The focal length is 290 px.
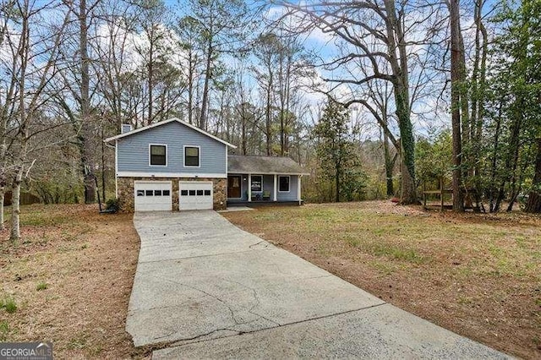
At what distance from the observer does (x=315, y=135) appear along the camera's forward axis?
22016mm

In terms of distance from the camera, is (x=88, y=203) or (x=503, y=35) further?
(x=88, y=203)

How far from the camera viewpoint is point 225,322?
3188 millimetres

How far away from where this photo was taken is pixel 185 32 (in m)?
18.8

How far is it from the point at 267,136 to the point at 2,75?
1875 cm

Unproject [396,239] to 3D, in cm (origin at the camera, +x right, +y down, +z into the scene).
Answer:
(322, 153, 732)

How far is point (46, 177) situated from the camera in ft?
32.4

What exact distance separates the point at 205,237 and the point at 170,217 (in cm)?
491

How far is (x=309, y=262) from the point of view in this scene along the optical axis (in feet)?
18.3

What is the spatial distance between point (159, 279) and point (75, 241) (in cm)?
464

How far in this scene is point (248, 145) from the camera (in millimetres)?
27625

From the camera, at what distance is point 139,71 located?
1828 cm

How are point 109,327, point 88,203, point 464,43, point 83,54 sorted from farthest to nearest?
point 88,203
point 464,43
point 83,54
point 109,327

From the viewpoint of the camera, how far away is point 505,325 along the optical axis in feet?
10.4

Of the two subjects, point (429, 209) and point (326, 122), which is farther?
point (326, 122)

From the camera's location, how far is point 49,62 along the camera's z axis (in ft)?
22.4

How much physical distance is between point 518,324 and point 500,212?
35.5ft

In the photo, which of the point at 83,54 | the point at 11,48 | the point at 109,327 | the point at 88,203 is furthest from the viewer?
the point at 88,203

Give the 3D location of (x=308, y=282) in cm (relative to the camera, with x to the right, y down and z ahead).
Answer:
(59, 160, 445)

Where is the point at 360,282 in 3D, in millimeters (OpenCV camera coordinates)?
(1416, 1616, 4496)

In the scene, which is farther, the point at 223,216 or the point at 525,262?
the point at 223,216

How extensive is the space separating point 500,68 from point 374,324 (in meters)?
11.2

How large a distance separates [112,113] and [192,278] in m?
16.8
